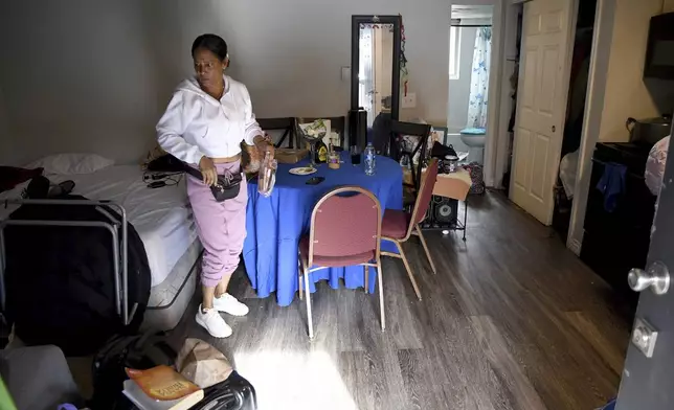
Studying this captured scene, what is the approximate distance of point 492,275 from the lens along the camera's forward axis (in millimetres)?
3217

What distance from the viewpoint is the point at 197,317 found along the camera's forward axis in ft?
8.47

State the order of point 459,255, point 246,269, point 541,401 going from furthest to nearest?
point 459,255 > point 246,269 > point 541,401

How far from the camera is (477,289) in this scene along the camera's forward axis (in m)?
3.03

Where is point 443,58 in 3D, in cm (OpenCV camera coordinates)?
(104, -143, 471)

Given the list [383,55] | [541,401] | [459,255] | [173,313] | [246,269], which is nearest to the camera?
[541,401]

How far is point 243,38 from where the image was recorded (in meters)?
4.41

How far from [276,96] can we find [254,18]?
718 mm

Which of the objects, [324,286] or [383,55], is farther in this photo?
[383,55]

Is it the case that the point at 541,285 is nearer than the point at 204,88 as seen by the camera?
No

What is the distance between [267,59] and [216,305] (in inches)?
103

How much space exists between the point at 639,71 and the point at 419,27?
206cm

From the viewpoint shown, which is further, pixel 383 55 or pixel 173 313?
pixel 383 55

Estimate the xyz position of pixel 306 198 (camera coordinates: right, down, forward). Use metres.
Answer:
(-0.17, -0.04, 2.65)

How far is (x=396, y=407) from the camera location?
2.03m

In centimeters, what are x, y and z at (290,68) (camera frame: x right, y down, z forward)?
(-44, -128, 454)

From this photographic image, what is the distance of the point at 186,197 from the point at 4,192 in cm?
125

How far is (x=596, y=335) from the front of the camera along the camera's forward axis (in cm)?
252

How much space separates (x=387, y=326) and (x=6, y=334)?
1749 millimetres

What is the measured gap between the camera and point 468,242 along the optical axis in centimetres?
381

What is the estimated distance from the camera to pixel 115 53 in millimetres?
4023

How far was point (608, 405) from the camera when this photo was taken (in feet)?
4.68

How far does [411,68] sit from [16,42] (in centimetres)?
341
